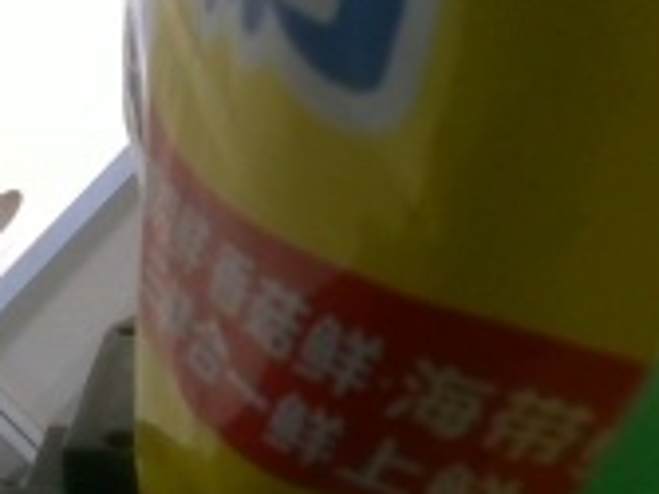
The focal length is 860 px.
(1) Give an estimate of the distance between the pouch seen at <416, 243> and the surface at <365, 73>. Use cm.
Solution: 1.0 cm
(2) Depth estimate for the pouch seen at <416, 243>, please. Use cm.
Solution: 4.9 cm
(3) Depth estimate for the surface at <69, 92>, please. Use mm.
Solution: 479 mm
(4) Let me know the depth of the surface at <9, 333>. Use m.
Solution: 2.380 m
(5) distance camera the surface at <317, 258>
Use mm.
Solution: 52 mm
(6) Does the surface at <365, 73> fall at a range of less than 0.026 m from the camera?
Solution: No
